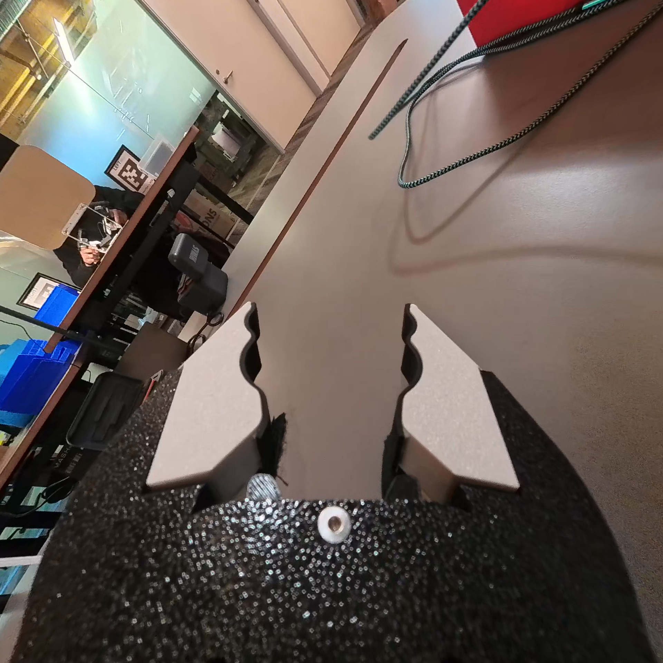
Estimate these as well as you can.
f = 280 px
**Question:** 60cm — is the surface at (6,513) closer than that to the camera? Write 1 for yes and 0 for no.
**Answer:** 0

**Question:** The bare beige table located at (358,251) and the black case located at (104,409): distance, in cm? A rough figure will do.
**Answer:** approximately 30cm

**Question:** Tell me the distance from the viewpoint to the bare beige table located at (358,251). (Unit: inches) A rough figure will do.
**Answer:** approximately 9in

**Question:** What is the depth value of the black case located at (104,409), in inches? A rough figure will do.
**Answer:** approximately 11in

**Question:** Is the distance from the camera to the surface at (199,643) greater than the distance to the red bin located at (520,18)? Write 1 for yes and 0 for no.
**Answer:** 0

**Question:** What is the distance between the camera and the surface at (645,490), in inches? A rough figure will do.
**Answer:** approximately 3in

